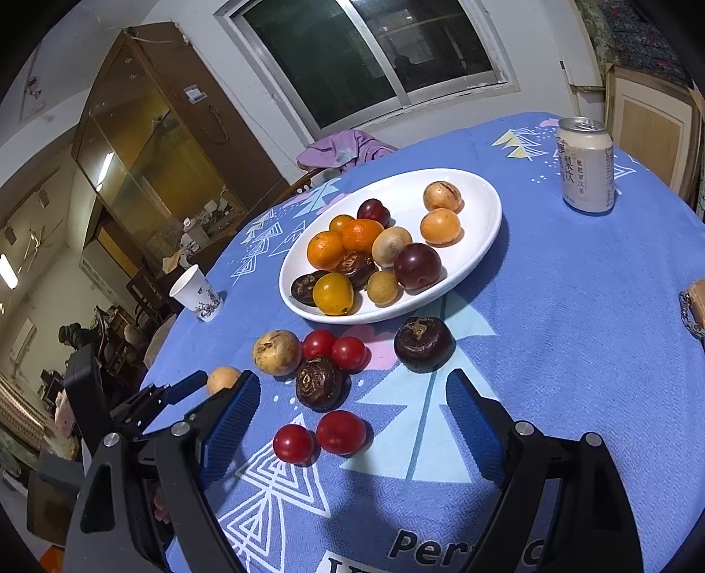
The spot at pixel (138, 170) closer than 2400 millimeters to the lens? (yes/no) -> Yes
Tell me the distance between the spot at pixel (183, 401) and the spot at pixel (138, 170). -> 1615 millimeters
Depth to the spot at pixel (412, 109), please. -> 1079 millimeters
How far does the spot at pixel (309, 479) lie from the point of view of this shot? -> 163 millimeters
